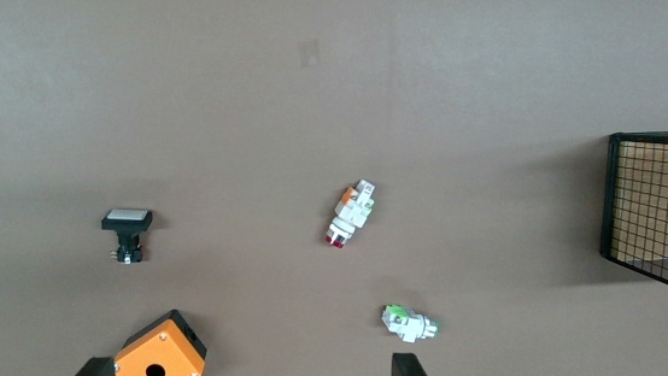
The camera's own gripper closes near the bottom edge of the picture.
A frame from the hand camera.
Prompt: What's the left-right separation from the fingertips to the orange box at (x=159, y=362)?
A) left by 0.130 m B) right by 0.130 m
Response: A

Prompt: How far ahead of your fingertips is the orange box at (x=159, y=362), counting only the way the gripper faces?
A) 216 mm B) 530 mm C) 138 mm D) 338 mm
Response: D

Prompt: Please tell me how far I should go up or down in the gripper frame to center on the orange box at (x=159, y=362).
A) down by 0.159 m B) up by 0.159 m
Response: A

